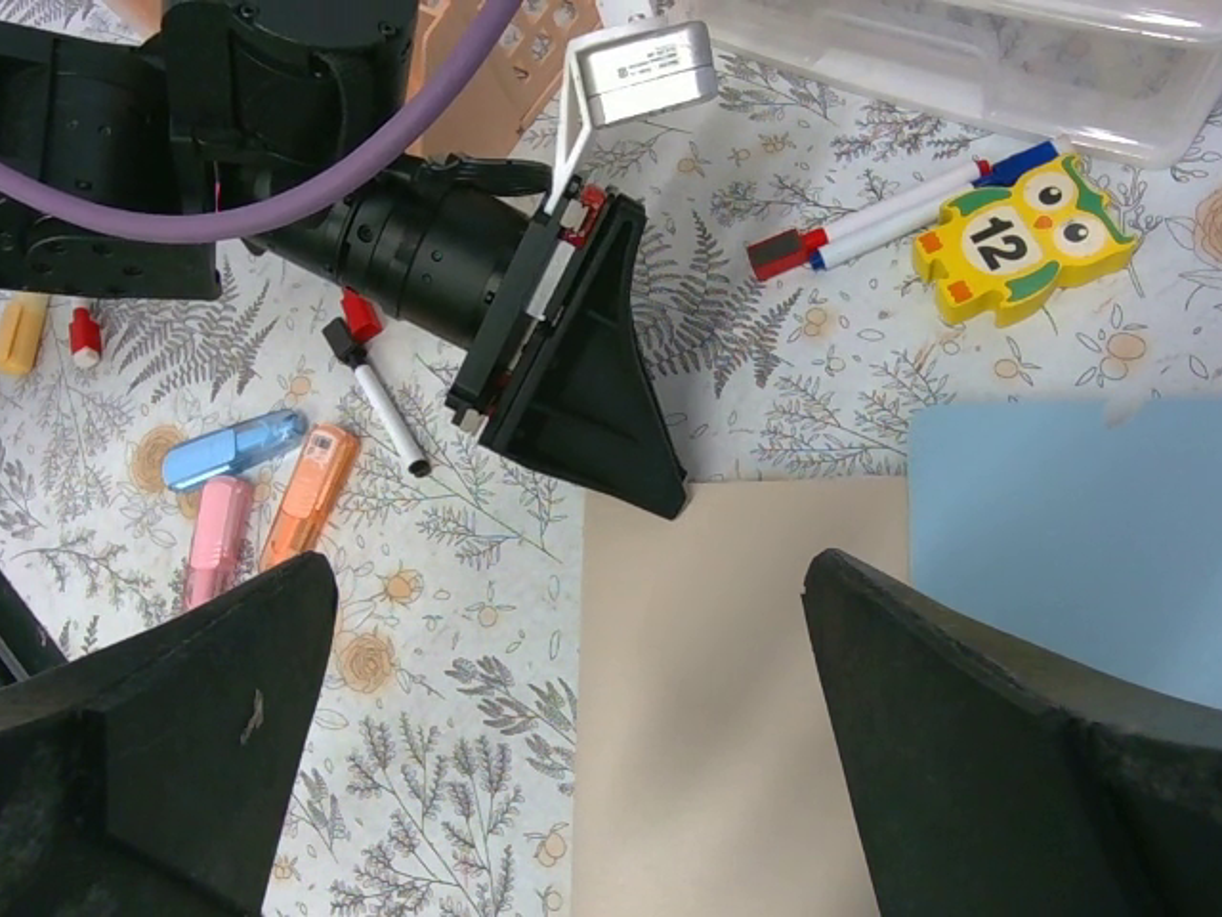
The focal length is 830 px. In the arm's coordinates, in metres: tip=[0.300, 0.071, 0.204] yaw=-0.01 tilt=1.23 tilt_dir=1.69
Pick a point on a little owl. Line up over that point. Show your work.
Little owl: at (1028, 237)
Where the gripper would land: (739, 665)
Gap right in the image ≈ 0.124 m
Gap up in the image ≈ 0.157 m
Image right, in the arm's axes = (cos(yaw), sin(yaw)) = (cos(-0.01), sin(-0.01)) = (1.000, -0.010)
Image up, in the arm's axes = (-sin(yaw), cos(yaw)) = (0.010, 1.000)
Move = gap right · image right + gap up · image up = 0.124 · (1.000, -0.010) + 0.157 · (0.010, 1.000) = (0.126, 0.156) m
Goal = tip + move = (0.300, 0.071) + (0.126, 0.156) = (0.426, 0.227) m
Distance to move = √(0.126² + 0.156²) = 0.201 m
Lined up already (within 0.02 m)? 0.201 ≥ 0.02, so no
